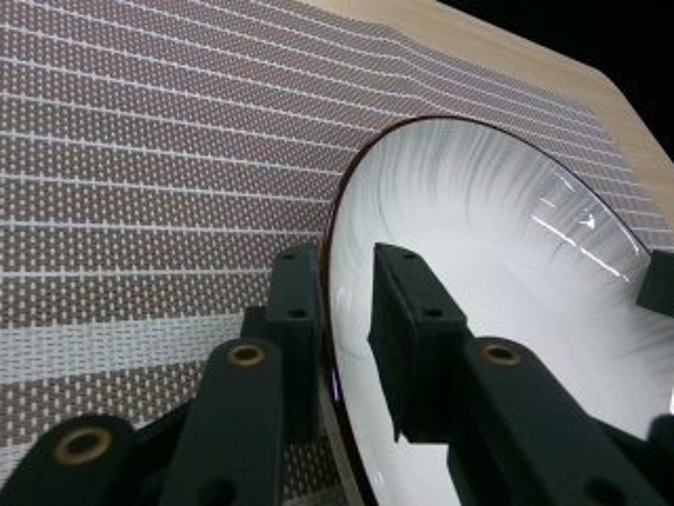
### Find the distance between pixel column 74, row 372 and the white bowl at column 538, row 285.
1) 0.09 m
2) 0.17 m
2

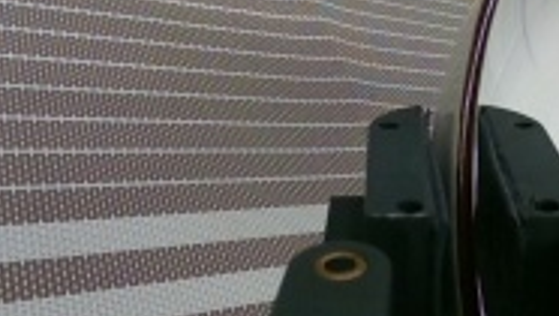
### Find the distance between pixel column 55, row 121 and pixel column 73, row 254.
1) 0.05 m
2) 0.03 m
1

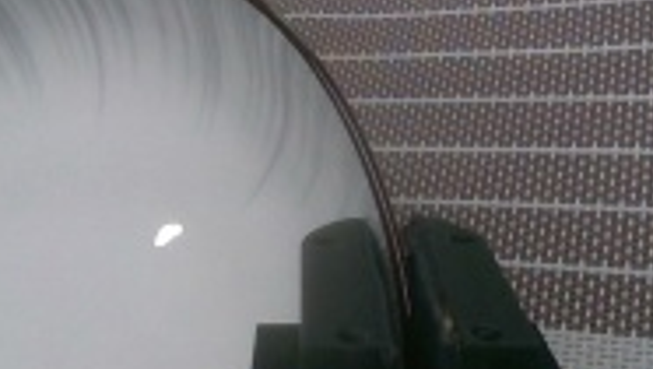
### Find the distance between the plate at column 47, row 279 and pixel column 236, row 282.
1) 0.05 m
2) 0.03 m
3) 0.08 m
1

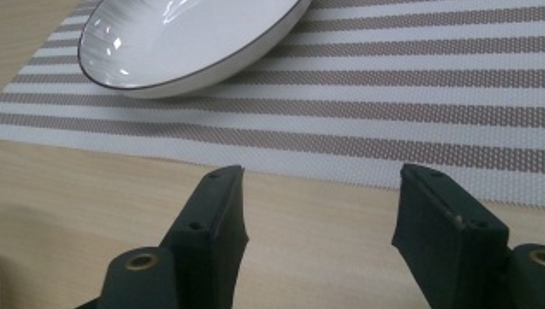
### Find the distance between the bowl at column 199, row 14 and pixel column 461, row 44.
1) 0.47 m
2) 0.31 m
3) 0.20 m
3

